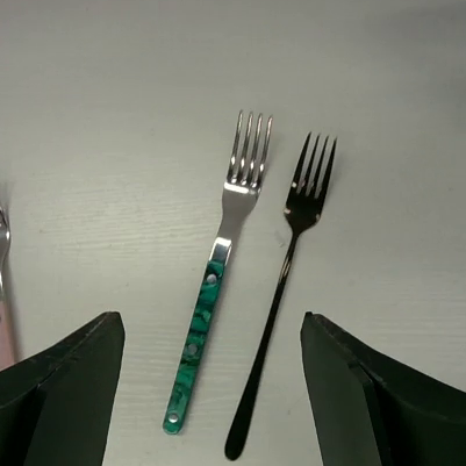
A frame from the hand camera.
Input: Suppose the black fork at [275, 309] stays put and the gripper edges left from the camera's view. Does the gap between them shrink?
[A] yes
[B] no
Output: B
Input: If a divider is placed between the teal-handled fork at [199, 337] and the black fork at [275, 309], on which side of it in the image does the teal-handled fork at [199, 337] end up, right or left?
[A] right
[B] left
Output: B
